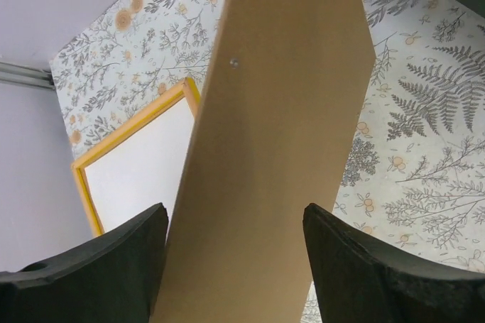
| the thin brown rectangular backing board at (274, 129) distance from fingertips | 2.2 inches |
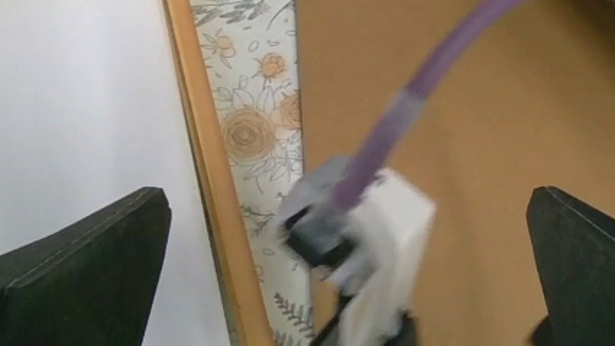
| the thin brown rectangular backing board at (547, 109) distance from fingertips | 14.6 inches |
